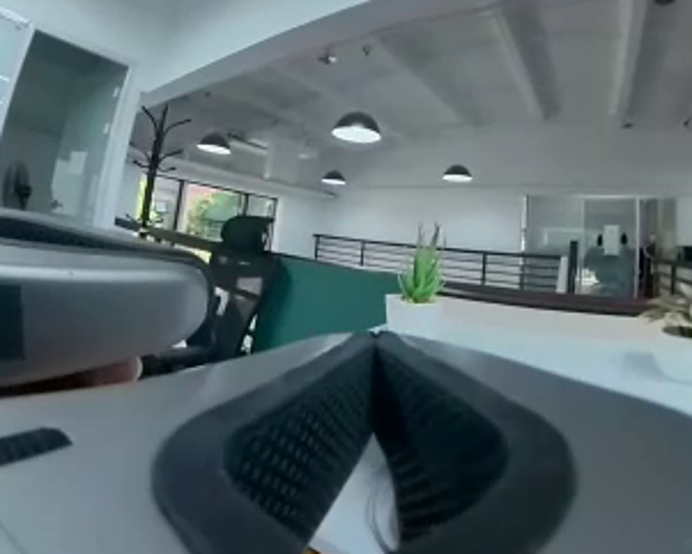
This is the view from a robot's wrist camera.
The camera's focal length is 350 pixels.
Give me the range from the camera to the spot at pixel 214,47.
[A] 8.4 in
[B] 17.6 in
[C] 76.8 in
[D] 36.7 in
C
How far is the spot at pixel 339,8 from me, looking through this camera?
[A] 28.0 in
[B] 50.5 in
B
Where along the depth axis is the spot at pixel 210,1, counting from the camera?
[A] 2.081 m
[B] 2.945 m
A
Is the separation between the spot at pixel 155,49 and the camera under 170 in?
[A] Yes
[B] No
A
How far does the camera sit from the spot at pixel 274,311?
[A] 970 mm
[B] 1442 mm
B
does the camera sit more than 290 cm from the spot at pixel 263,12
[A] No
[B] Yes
A
